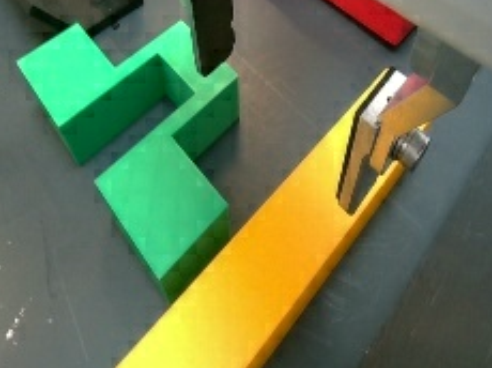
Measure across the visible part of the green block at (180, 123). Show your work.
Real span ≈ 9.5 cm
Edge pixels: (96, 180), (235, 88)
Span in the image = √((235 − 96)² + (180 − 88)²) = 167 px
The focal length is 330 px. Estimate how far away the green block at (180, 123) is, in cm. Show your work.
Distance from the camera = focal length × real span ÷ span in the image = 330 × 9.5 ÷ 167 = 18.8 cm
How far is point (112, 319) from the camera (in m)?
0.180
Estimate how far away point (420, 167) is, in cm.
22.7
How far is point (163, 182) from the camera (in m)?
0.181
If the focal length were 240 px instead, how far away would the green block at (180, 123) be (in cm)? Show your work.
Distance from the camera = focal length × real span ÷ span in the image = 240 × 9.5 ÷ 167 = 13.7 cm
